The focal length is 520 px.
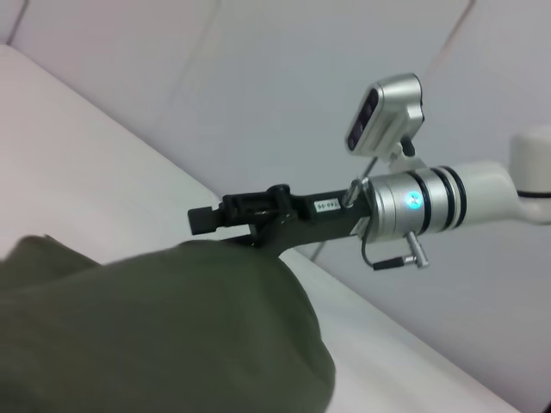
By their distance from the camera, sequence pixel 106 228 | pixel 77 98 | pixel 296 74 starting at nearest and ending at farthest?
pixel 106 228 < pixel 296 74 < pixel 77 98

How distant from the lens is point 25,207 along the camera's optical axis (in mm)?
467

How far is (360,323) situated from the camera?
70.7 centimetres

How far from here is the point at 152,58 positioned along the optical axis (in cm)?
98.2

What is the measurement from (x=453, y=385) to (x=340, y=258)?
25.7cm

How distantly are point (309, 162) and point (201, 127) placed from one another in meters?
0.214

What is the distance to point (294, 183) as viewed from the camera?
2.890 ft

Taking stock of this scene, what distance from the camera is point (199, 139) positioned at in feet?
3.113

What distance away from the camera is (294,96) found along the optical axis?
0.881 meters

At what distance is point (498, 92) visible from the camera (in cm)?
76.2

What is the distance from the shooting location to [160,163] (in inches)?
35.30

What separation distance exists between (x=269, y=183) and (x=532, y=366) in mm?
482

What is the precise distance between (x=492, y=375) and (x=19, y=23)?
1.086 m

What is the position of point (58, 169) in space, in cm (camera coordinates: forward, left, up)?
(60.0, 23.9, 4.6)

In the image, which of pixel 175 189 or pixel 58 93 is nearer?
pixel 175 189

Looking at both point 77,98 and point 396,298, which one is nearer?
point 396,298

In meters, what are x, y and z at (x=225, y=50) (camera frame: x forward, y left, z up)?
(0.928, 0.077, 0.282)

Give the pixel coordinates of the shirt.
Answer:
[156, 336]
